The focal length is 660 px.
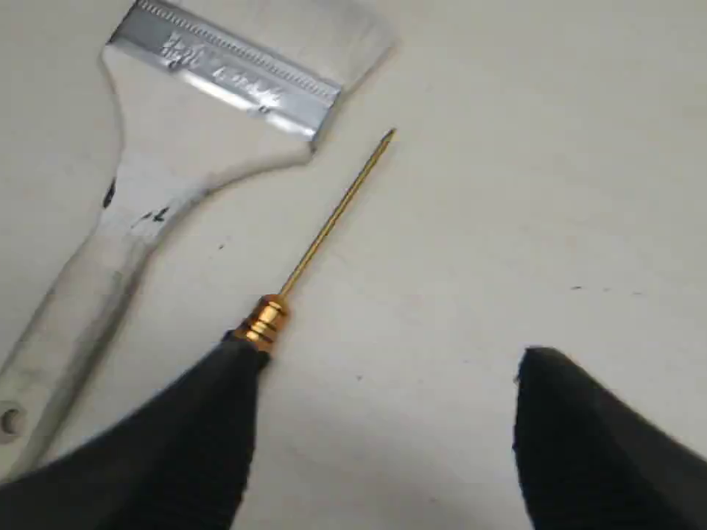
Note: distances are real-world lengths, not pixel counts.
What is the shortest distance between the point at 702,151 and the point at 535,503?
0.209 m

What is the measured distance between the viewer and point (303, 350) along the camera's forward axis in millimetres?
251

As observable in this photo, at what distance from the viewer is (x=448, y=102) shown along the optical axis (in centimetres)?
26.9

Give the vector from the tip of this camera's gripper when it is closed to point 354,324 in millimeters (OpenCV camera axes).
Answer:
(-6, -1, 131)

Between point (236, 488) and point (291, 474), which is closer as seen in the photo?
point (236, 488)

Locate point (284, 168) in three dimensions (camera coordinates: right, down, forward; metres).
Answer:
(-0.028, -0.039, 0.266)

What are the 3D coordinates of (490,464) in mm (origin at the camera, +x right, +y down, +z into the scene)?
(50, 72, 240)

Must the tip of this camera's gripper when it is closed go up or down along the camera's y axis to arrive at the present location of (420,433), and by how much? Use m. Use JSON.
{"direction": "down", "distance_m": 0.038}

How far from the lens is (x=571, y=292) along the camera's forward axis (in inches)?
9.92

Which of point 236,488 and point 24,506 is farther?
point 236,488

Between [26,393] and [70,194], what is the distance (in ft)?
0.253

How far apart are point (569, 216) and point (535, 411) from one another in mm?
166

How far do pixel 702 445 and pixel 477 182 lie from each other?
0.128 metres

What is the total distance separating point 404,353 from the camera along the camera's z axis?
24.9 cm

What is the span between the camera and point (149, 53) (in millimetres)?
271

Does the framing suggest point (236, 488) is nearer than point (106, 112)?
Yes

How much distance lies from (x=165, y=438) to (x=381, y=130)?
20.3 cm

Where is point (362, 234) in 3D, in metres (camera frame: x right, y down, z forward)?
(0.004, -0.012, 0.259)

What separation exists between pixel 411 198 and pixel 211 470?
181 millimetres

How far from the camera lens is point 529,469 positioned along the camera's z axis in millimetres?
112

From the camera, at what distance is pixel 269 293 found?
0.255 meters

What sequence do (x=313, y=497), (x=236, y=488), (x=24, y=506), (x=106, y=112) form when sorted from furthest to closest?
(x=106, y=112) > (x=313, y=497) > (x=236, y=488) > (x=24, y=506)

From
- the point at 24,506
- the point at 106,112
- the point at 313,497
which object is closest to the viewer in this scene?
the point at 24,506

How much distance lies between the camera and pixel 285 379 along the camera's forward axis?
0.816 feet

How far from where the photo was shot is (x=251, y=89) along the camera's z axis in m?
0.267

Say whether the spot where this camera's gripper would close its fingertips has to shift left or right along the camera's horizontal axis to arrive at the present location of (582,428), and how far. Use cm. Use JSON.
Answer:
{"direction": "right", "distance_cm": 2.4}

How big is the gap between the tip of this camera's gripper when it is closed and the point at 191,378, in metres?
0.038
